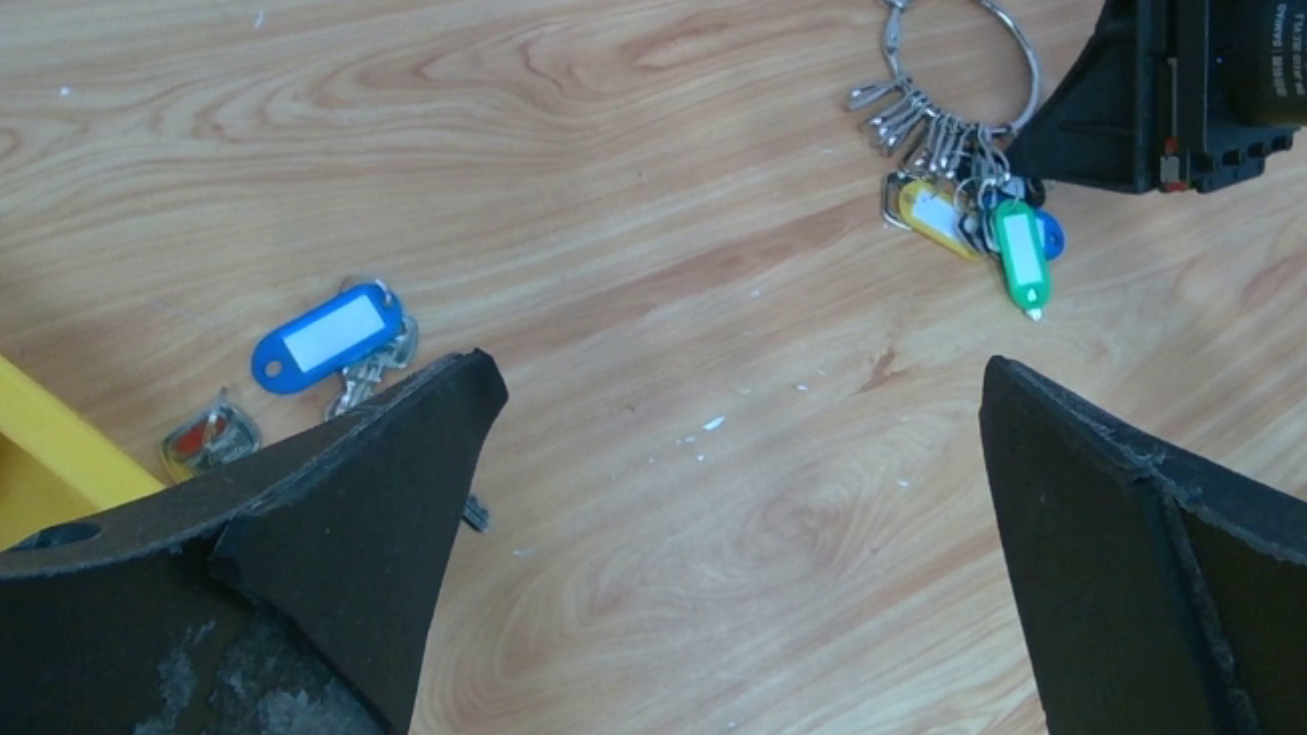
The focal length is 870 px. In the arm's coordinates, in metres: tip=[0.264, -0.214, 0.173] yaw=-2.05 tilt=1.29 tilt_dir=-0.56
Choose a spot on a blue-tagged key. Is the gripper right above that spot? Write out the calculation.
Blue-tagged key: pixel (340, 334)
Spot straight below the gripper: (585, 497)
Offset right in the image ≈ -0.084 m
Offset up in the image ≈ 0.045 m
Image right, in the arm's axes = (cos(yaw), sin(yaw)) = (cos(-2.05), sin(-2.05)) = (-0.461, -0.887)
Image up, in the arm's axes = (-sin(yaw), cos(yaw)) = (0.887, -0.461)
Move = offset right × image right + offset up × image up = -0.084 × (-0.461, -0.887) + 0.045 × (0.887, -0.461) = (0.079, 0.054) m
Goal = tip + move = (0.264, -0.214) + (0.079, 0.054) = (0.343, -0.160) m
Length of the move = √(0.079² + 0.054²) = 0.096 m
Lined up (within 0.02 m)? 0.096 ≥ 0.02, so no
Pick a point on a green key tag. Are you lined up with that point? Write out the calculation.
Green key tag: pixel (1012, 215)
Spot straight below the gripper: (585, 497)
Offset right in the image ≈ 0.172 m
Offset up in the image ≈ 0.125 m
Image right, in the arm's axes = (cos(yaw), sin(yaw)) = (cos(-2.05), sin(-2.05)) = (-0.461, -0.887)
Image up, in the arm's axes = (-sin(yaw), cos(yaw)) = (0.887, -0.461)
Move = offset right × image right + offset up × image up = 0.172 × (-0.461, -0.887) + 0.125 × (0.887, -0.461) = (0.032, -0.210) m
Goal = tip + move = (0.264, -0.214) + (0.032, -0.210) = (0.296, -0.424) m
Length of the move = √(0.032² + (-0.210)²) = 0.212 m
Lined up (within 0.02 m)? 0.212 ≥ 0.02, so no
